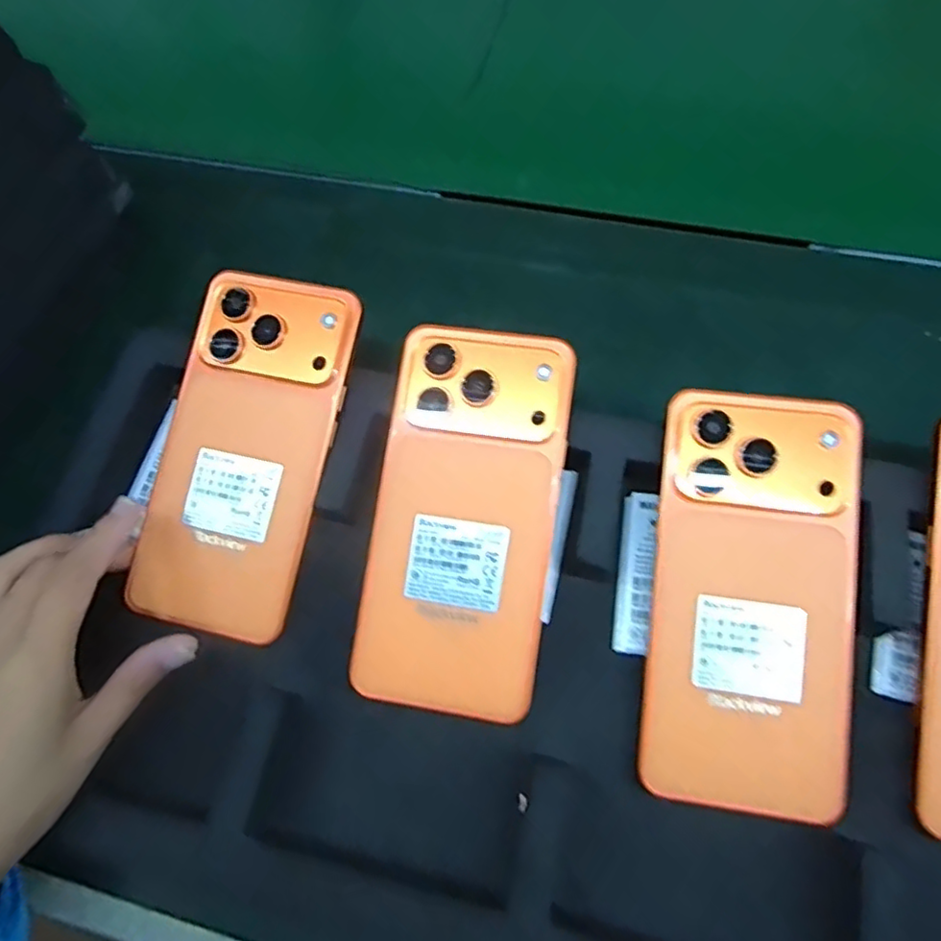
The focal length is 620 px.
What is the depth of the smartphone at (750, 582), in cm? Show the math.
Edges: (777, 397), (742, 813)
Actual size parallel to the image plane ≈ 16.6 cm
Size in pixels = √((777 − 742)² + (813 − 397)²) = 417 px
Distance = focal length × actual size / size in pixels = 620 × 16.6 / 417 = 24.7 cm
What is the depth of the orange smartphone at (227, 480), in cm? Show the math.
Edges: (290, 280), (198, 631)
Actual size parallel to the image plane ≈ 16.4 cm
Size in pixels = √((290 − 198)² + (631 − 280)²) = 363 px
Distance = focal length × actual size / size in pixels = 620 × 16.4 / 363 = 28.0 cm
